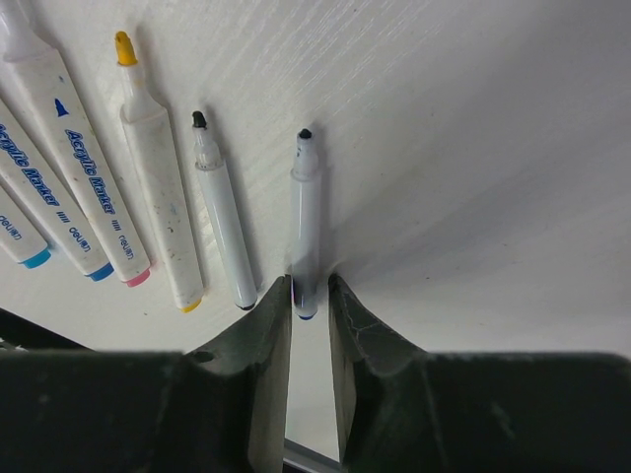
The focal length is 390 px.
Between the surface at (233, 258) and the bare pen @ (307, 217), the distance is 3.5 cm.
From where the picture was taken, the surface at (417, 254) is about 13.1 cm away.
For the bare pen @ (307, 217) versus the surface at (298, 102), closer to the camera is the surface at (298, 102).
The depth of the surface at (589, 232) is 11.1 cm.
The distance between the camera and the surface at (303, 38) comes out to 8.8 cm.
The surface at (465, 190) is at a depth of 10.9 cm.
